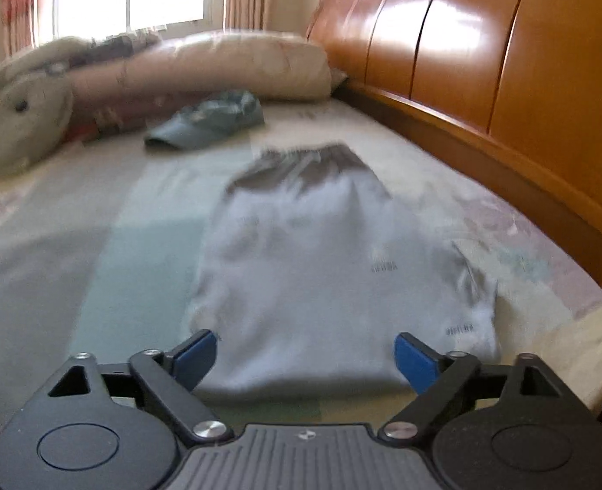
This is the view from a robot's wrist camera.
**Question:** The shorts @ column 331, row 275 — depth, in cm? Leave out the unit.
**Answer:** 22.8

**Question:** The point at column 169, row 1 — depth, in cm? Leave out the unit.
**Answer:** 186.7

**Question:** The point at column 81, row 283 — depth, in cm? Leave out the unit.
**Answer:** 23.2

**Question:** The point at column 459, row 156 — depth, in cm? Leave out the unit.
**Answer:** 47.3

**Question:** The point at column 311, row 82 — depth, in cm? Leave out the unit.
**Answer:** 80.7

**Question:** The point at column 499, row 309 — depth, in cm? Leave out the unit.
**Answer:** 21.1

